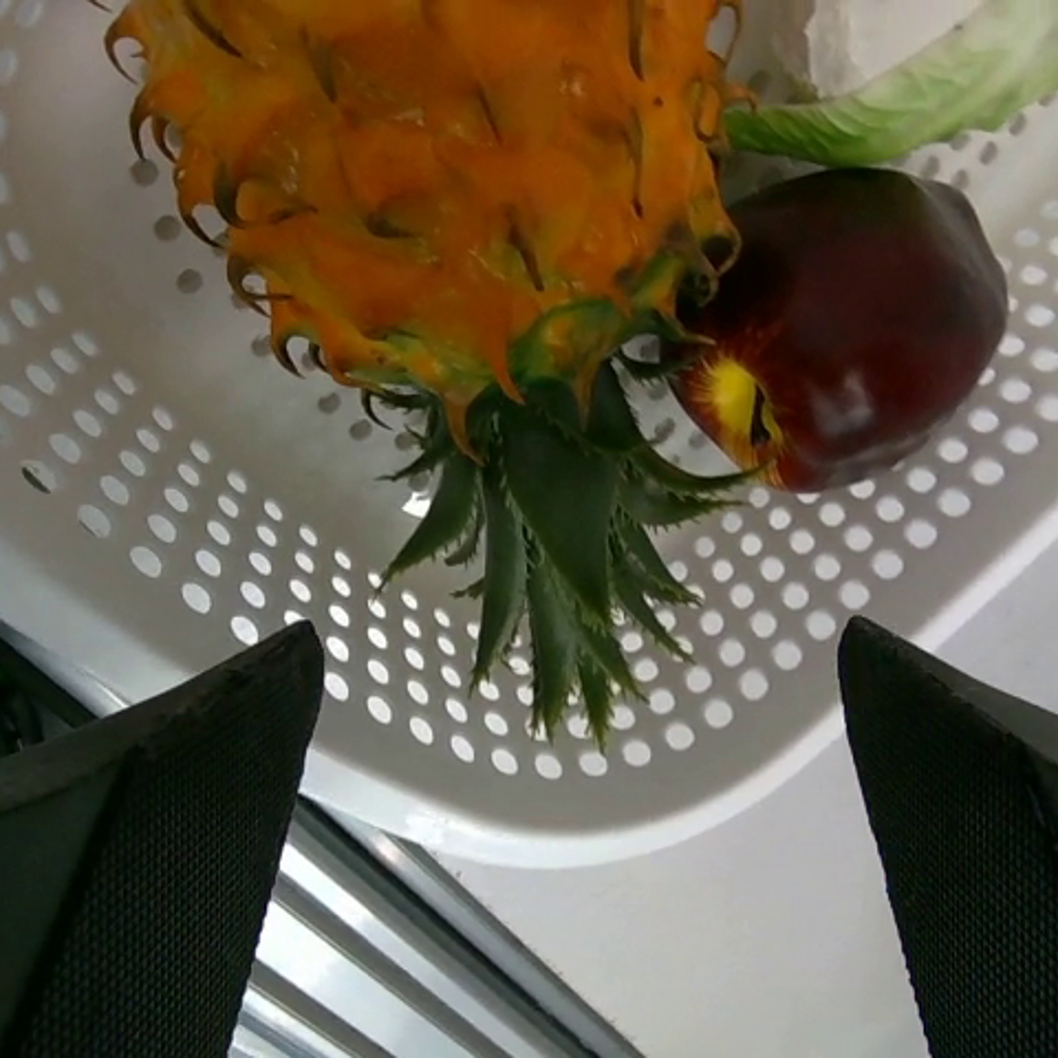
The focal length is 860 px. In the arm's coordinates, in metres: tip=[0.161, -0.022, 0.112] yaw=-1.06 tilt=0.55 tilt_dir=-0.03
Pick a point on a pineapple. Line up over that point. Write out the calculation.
Pineapple: at (426, 177)
Where the gripper would land: (556, 593)
Offset right in the picture: about -0.021 m
Offset up in the picture: about 0.073 m
Picture right, in the arm's axes = (cos(yaw), sin(yaw)) = (cos(-1.06), sin(-1.06)) = (0.489, -0.872)
Picture up, in the arm's axes = (-sin(yaw), cos(yaw)) = (0.872, 0.489)
Move = offset right * picture right + offset up * picture up = -0.021 * (0.489, -0.872) + 0.073 * (0.872, 0.489) = (0.053, 0.054) m
Goal = tip + move = (0.161, -0.022) + (0.053, 0.054) = (0.214, 0.032) m
Length of the move = sqrt(0.053^2 + 0.054^2) = 0.076 m
Lined up before the move (within 0.02 m)? 0.076 >= 0.02, so no
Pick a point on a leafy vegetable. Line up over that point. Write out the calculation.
Leafy vegetable: at (933, 78)
Where the gripper would land: (556, 593)
Offset right in the picture: about 0.082 m
Offset up in the picture: about 0.088 m
Picture right, in the arm's axes = (cos(yaw), sin(yaw)) = (cos(-1.06), sin(-1.06)) = (0.489, -0.872)
Picture up, in the arm's axes = (-sin(yaw), cos(yaw)) = (0.872, 0.489)
Move = offset right * picture right + offset up * picture up = 0.082 * (0.489, -0.872) + 0.088 * (0.872, 0.489) = (0.117, -0.028) m
Goal = tip + move = (0.161, -0.022) + (0.117, -0.028) = (0.278, -0.050) m
Length of the move = sqrt(0.117^2 + (-0.028)^2) = 0.120 m
Lined up before the move (within 0.02 m)? 0.120 >= 0.02, so no
